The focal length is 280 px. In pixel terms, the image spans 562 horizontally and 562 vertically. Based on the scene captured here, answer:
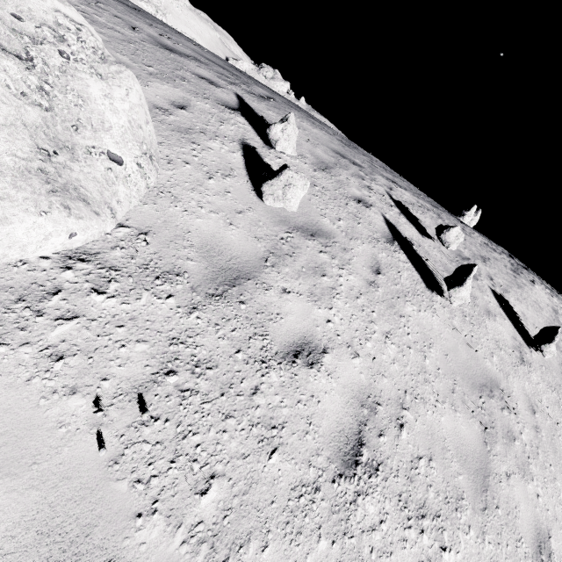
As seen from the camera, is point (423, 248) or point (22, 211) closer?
point (22, 211)

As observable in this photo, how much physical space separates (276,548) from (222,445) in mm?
813

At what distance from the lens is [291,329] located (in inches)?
126

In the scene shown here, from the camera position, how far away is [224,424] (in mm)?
2326

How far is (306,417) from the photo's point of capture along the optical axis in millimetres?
2748

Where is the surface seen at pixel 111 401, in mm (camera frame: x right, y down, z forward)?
(-1214, 863, 2008)

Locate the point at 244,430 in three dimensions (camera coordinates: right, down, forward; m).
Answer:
(-0.31, 1.27, 2.39)

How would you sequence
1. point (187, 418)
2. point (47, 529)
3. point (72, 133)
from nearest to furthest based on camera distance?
point (47, 529), point (187, 418), point (72, 133)

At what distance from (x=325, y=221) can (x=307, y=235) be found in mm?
678

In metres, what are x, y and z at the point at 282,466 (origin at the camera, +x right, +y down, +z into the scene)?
(0.01, 1.59, 2.40)

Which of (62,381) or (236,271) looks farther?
(236,271)

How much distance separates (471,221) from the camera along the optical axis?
91.9 feet

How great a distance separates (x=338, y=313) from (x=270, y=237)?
138 cm

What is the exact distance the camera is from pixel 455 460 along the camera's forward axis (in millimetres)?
3553

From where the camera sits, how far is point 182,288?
2742mm

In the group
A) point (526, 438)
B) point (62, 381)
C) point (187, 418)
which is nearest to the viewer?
point (62, 381)

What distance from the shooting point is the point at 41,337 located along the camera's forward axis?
6.51ft

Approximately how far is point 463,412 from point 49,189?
18.2 feet

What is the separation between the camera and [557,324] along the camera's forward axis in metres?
10.6

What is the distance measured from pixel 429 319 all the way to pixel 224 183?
412 centimetres

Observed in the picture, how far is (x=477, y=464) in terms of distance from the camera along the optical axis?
3.73 meters

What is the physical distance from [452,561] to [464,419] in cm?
177

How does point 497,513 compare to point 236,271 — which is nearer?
point 236,271
